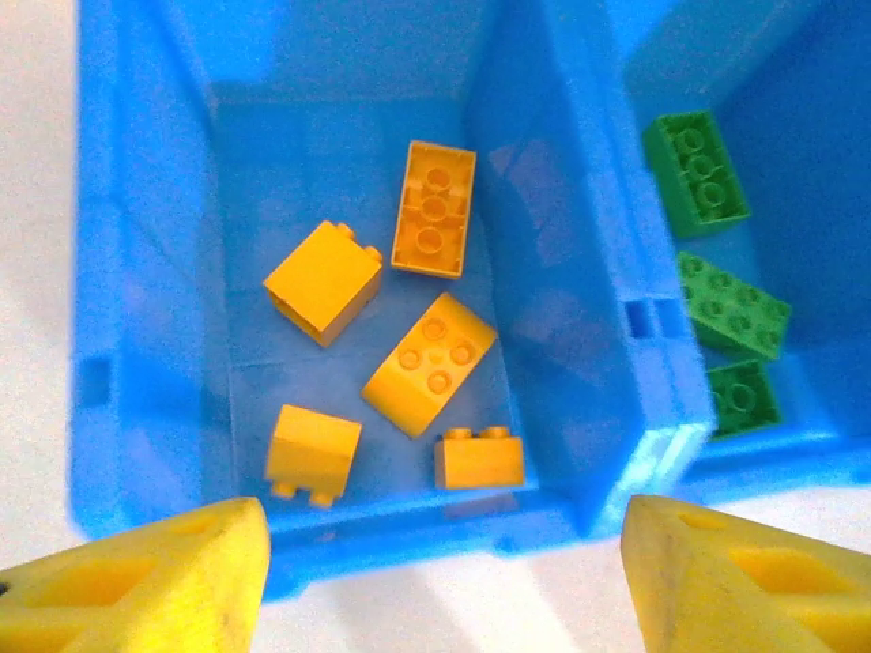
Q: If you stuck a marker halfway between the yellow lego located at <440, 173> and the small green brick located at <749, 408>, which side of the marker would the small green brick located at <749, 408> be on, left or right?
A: right
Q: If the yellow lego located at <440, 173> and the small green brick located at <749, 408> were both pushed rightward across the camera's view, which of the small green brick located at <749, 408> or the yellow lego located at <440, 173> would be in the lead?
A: the small green brick
